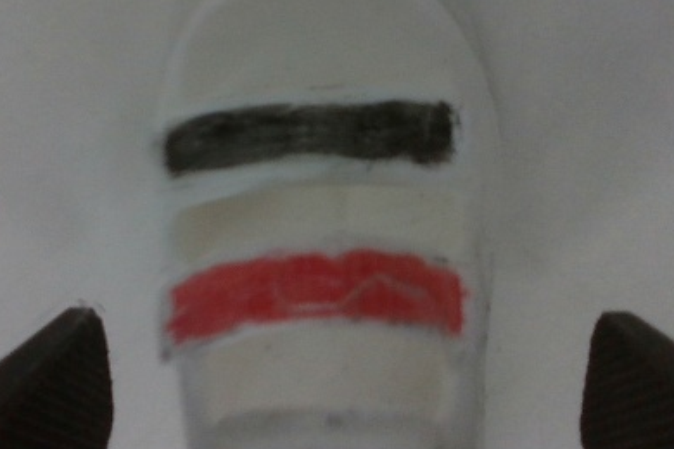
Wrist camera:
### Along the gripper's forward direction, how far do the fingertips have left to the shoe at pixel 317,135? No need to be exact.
0.01 metres forward.

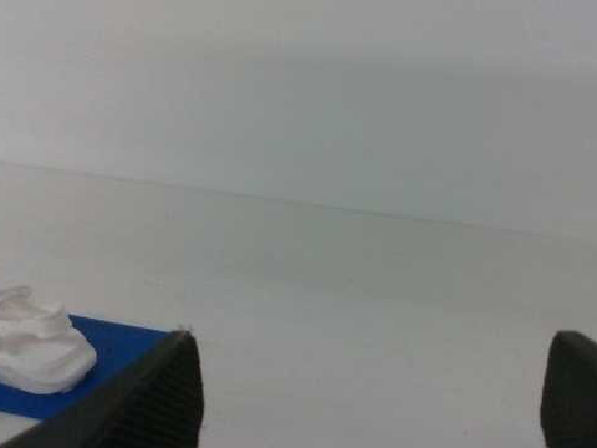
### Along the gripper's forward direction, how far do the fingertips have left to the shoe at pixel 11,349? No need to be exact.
0.21 metres forward.

